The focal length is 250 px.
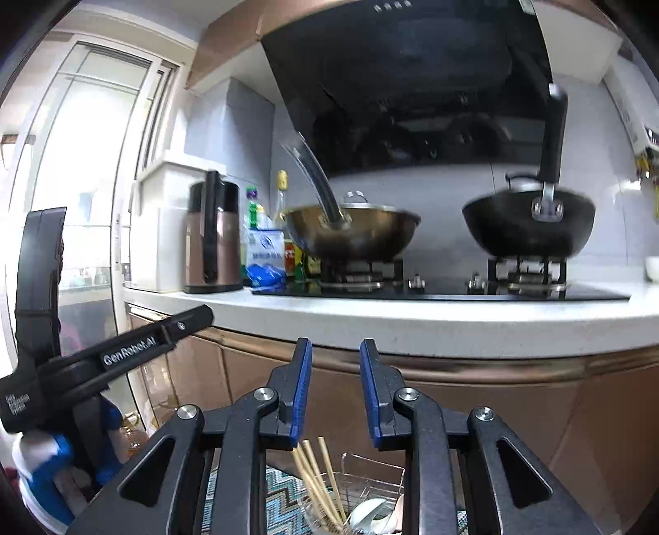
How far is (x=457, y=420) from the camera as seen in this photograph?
6.8cm

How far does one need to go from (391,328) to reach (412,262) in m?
0.600

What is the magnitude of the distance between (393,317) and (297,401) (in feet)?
0.693

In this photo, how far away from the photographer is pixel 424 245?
80.6cm

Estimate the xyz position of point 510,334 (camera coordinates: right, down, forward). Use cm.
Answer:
(18.4, 5.7, 21.6)

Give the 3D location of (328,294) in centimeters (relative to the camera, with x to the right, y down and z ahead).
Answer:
(-1.2, 2.4, 45.4)

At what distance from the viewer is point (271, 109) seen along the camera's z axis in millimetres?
990

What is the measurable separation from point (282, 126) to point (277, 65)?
41.3 centimetres

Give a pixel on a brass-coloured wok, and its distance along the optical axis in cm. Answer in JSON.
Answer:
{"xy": [354, 234], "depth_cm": 50.2}

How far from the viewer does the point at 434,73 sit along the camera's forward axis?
42.0 cm

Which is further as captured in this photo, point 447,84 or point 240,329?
point 447,84

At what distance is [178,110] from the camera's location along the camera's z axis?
0.771m

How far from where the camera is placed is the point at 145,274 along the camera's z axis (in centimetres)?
54.7

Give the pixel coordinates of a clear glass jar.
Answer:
(317,516)

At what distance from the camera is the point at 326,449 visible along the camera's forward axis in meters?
0.340

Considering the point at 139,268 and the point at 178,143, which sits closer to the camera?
the point at 139,268

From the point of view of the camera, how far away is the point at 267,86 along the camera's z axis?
2.769ft

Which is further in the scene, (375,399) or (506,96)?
(506,96)

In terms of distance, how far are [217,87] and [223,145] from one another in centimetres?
32.7

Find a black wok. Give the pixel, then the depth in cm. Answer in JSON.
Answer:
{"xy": [529, 228], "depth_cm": 33.5}

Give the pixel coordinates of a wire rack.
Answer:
(370,473)
